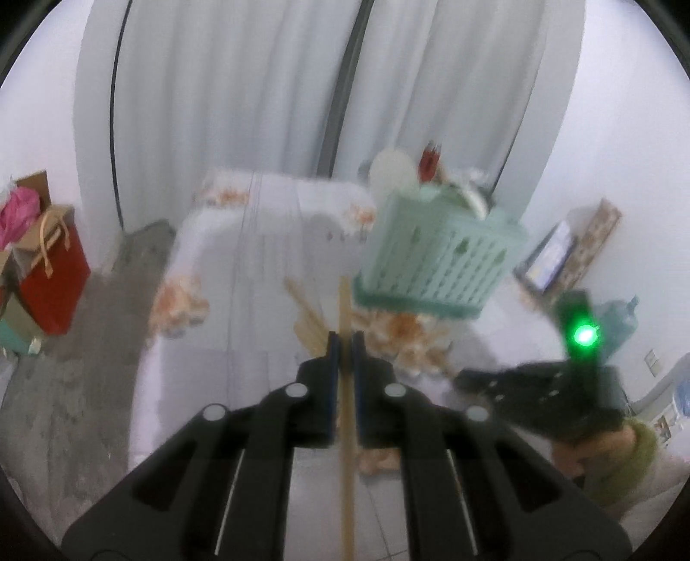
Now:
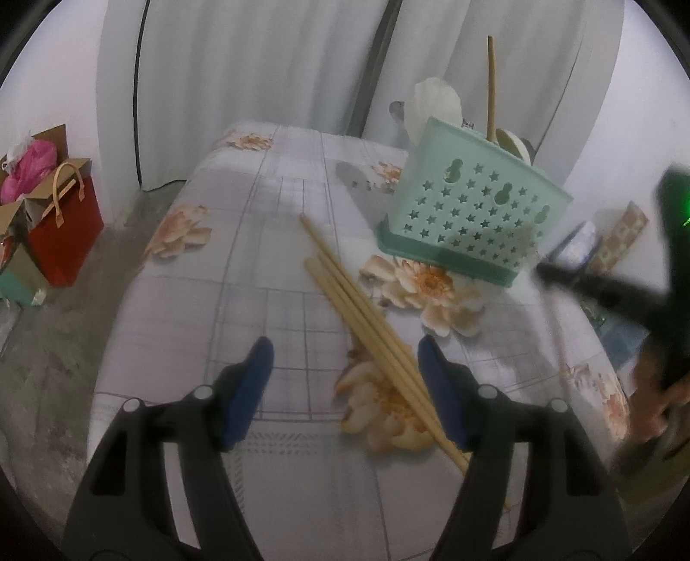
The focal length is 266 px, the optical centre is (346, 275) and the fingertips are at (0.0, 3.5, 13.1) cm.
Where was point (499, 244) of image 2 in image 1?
[462, 287]
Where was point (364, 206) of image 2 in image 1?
[340, 259]
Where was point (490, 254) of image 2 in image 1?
[455, 296]
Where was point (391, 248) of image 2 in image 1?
[366, 302]
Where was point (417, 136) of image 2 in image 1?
[382, 205]
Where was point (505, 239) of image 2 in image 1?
[467, 282]
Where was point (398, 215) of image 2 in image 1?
[370, 275]
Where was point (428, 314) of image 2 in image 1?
[401, 359]
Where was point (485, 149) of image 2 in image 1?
[442, 213]
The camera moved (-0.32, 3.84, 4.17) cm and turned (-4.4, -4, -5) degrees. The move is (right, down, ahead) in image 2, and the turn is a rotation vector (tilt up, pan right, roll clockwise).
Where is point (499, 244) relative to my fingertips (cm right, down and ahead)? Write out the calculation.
Match in image 1: (462, 287)
Lens distortion: too large to triangulate
Estimated depth ~ 25.2 cm
Right of the camera ~ 16.5 cm
Down from the camera ~ -3.3 cm
From the fingertips = (right, down, depth) - fingertips = (16.5, -3.3, 25.2) - (0.0, 3.5, 13.1) = (16.5, -6.8, 12.1) cm
Between the fingers? no
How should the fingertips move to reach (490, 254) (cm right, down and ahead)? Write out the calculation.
Match in image 1: (455, 296)
Lens distortion: too large to triangulate
Estimated depth ~ 26.3 cm
Right of the camera ~ 16.0 cm
Down from the camera ~ -2.3 cm
From the fingertips = (right, down, depth) - fingertips = (16.0, -2.3, 26.3) - (0.0, 3.5, 13.1) = (16.0, -5.8, 13.2) cm
Between the fingers? no
